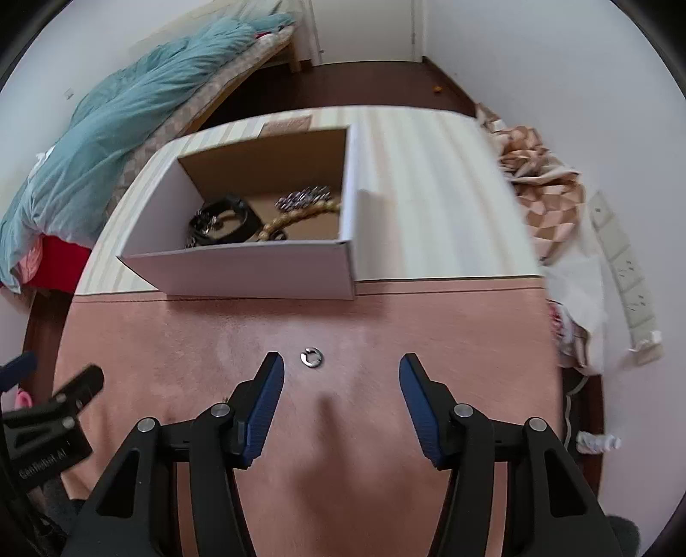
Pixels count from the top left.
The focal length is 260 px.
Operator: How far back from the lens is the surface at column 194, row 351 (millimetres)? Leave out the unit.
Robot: 186
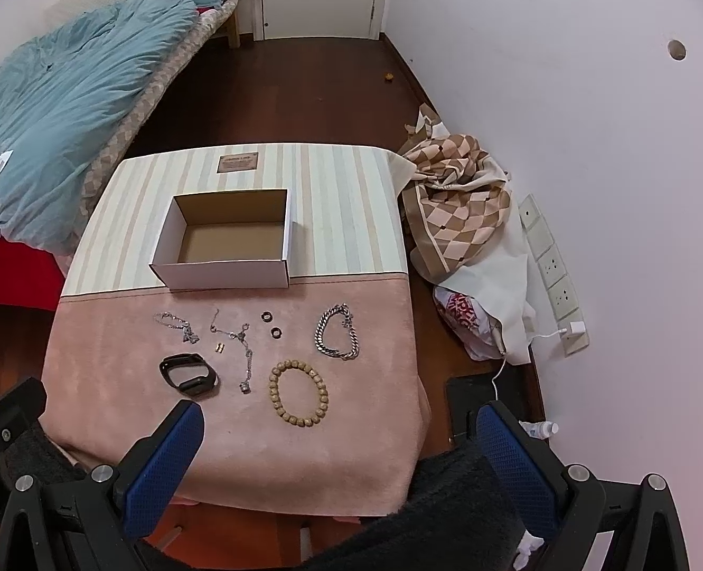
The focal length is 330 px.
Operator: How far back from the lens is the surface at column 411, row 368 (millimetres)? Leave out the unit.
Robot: 402
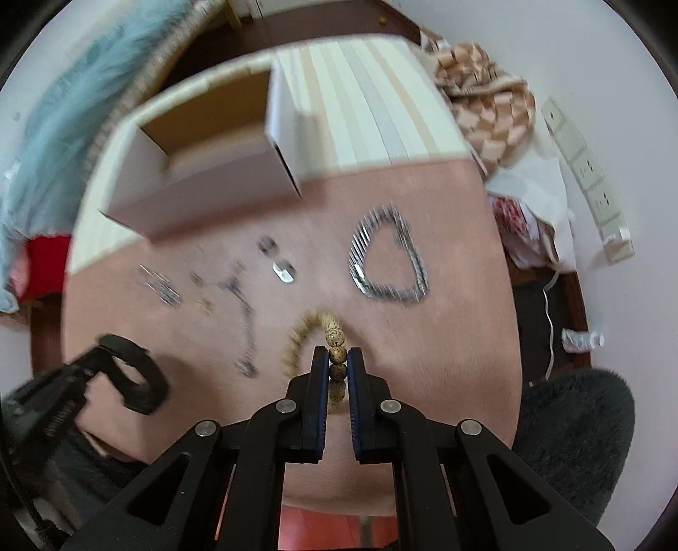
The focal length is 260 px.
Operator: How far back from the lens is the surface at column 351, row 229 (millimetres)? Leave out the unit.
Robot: 203
